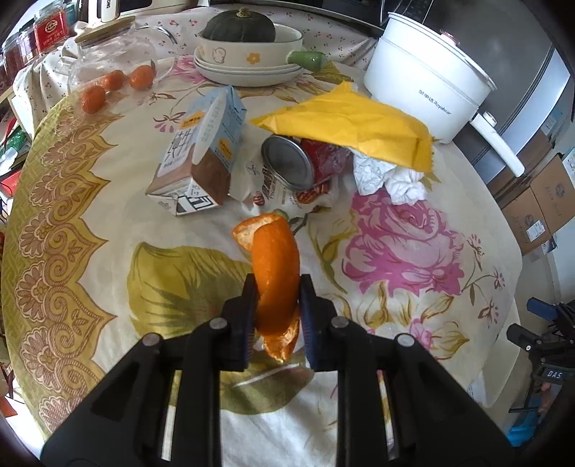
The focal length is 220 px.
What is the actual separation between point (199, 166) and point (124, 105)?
224 millimetres

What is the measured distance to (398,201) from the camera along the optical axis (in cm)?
18.5

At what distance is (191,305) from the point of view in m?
0.130

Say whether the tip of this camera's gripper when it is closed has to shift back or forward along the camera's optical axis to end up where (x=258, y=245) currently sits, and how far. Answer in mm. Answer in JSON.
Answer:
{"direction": "back", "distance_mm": 24}

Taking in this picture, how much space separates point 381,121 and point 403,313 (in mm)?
148

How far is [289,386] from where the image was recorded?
0.116 metres

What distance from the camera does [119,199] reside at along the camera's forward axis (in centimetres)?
15.3

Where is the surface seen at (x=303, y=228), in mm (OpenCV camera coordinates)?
(20, 2, 175)

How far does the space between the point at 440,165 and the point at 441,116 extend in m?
0.083

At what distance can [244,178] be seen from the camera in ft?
0.521

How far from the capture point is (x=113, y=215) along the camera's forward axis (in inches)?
5.73

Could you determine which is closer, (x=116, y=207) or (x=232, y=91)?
(x=116, y=207)

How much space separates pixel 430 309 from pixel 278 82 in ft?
1.065

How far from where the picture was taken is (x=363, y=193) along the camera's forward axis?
18.6 centimetres

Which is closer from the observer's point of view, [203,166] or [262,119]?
[203,166]

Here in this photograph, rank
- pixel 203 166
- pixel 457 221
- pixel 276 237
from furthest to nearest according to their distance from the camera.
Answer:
pixel 457 221, pixel 203 166, pixel 276 237

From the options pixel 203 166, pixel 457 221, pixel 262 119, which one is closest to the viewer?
pixel 203 166

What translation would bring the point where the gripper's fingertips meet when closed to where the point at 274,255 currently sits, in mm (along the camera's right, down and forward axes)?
(-1, -21, -28)

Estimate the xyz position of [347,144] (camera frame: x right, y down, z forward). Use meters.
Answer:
(0.036, -0.043, 0.106)

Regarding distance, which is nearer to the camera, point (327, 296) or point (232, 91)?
point (327, 296)

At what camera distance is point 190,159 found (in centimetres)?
12.2

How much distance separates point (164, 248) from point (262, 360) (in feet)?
0.338

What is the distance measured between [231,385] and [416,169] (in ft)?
0.517

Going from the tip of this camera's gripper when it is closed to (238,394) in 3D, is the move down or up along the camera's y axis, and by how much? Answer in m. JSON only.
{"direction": "down", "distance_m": 0.071}

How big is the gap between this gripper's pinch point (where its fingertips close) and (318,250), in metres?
0.052

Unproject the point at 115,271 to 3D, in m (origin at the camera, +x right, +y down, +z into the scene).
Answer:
(-0.118, 0.033, 0.127)

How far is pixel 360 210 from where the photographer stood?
19.3cm
